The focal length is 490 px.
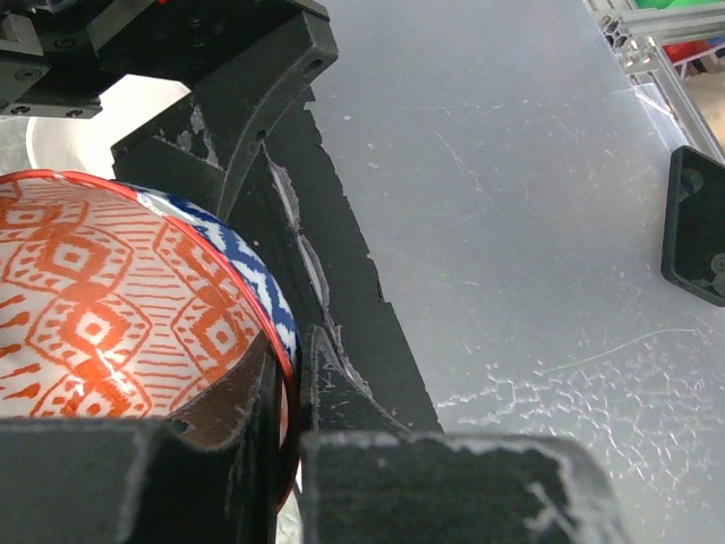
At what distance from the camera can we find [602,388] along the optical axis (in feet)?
1.444

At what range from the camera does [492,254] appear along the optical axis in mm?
443

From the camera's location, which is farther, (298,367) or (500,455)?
(298,367)

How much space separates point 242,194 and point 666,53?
0.551m

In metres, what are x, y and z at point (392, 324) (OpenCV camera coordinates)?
(0.023, 0.041, 0.390)

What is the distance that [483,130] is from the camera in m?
0.484

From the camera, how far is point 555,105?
52.8 centimetres

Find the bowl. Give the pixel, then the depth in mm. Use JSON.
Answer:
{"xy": [99, 317], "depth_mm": 150}

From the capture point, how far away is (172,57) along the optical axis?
144mm

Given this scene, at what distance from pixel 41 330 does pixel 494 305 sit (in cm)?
35.4

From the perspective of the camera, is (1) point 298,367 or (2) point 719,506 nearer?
(1) point 298,367

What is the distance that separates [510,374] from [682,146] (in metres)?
0.346

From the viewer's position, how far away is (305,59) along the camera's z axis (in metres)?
0.151

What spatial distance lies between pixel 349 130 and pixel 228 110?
0.281 meters

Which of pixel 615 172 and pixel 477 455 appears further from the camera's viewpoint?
pixel 615 172

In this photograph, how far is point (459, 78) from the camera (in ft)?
1.624

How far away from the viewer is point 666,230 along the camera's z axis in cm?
52.0

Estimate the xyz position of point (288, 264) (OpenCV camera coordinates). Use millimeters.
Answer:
(-58, -6, 377)
